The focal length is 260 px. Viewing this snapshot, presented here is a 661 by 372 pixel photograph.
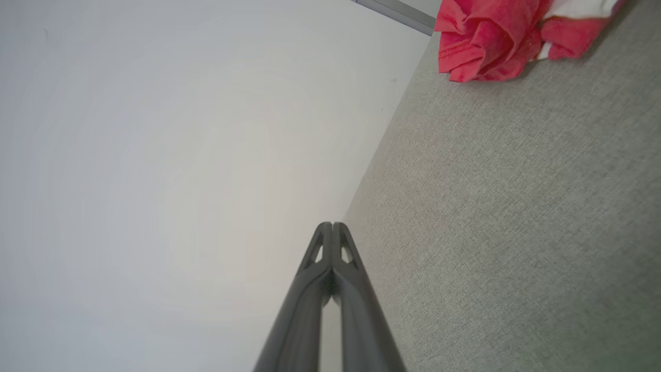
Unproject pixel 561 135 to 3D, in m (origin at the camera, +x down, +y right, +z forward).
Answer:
(-0.027, 0.126, 0.134)

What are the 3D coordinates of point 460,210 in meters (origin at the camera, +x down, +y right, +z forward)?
(0.018, 0.098, 0.190)

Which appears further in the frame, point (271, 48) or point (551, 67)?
point (271, 48)

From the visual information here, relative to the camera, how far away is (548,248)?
129 millimetres

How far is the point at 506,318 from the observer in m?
0.14

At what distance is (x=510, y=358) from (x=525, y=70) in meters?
0.18

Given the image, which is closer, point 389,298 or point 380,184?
point 389,298

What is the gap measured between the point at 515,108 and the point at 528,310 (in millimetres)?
123

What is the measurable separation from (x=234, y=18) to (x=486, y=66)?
46.3 centimetres

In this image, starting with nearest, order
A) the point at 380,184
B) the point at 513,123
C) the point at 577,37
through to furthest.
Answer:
the point at 577,37 → the point at 513,123 → the point at 380,184

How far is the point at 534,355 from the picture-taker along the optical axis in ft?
0.40

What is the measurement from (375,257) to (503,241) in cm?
15.7

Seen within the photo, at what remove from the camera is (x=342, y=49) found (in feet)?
1.71

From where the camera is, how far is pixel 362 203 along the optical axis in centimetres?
38.7

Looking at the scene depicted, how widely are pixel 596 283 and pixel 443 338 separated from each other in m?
0.10

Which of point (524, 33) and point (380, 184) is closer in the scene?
point (524, 33)

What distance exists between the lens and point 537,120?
14.9 cm

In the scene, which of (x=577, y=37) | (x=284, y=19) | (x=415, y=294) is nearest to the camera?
(x=577, y=37)

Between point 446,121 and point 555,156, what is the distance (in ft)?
0.36

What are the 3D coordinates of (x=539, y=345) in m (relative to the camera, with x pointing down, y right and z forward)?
(0.080, 0.105, 0.122)

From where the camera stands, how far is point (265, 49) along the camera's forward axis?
0.49 metres

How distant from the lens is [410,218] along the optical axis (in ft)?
0.81

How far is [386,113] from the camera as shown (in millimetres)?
592
